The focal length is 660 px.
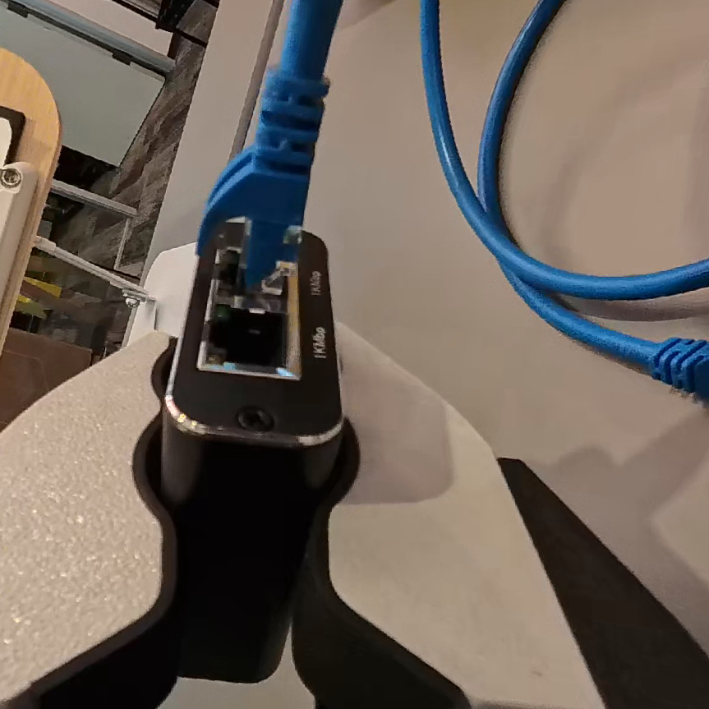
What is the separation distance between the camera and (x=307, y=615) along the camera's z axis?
0.07m

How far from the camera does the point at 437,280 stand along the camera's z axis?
25.3cm

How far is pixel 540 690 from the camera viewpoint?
0.219ft

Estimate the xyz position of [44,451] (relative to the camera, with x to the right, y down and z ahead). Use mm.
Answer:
(-44, 14, 86)

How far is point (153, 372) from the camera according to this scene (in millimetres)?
107

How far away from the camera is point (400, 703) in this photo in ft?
0.22

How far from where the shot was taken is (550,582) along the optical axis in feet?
0.26

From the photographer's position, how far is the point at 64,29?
3.77 meters

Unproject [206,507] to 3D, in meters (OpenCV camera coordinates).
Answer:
(-0.019, 0.019, 0.081)

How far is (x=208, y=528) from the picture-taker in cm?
8.3

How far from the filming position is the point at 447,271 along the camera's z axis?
0.25m
